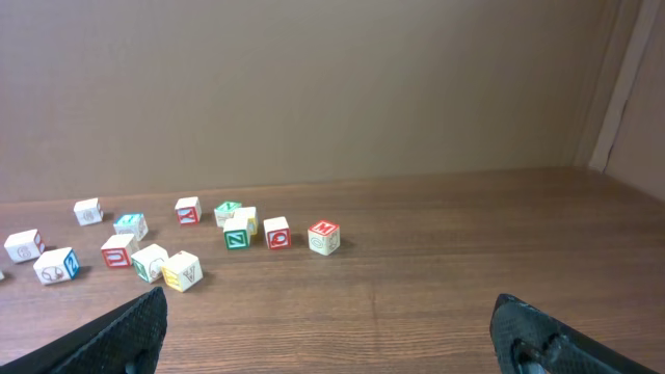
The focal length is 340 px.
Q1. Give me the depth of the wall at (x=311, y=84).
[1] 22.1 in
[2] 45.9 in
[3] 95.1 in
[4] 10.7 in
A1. [1]

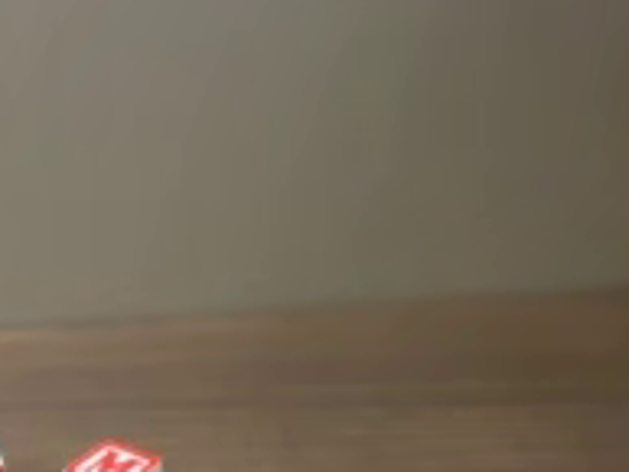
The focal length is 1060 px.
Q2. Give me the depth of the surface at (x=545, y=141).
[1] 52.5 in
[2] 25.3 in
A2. [2]

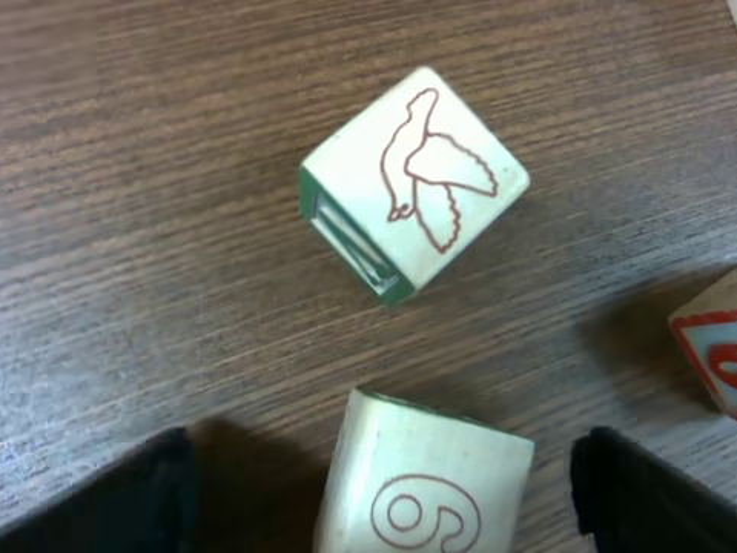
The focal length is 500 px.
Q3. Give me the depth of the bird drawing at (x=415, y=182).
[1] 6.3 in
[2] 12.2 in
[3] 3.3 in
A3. [3]

